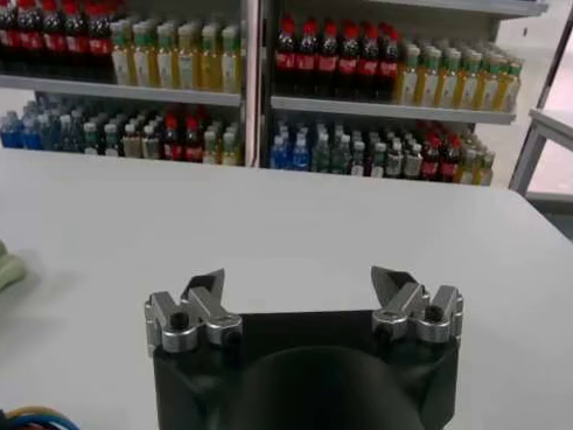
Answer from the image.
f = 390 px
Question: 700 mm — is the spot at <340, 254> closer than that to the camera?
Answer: Yes.

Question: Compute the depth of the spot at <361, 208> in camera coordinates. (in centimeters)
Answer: Its depth is about 51.7 cm.

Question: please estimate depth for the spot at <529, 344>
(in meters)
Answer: Somewhere near 0.320 m.

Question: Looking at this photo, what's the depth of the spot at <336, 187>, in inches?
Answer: 22.3 in, roughly.

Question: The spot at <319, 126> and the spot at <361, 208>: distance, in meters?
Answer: Best guess: 1.035 m.

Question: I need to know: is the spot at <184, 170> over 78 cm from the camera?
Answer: No.

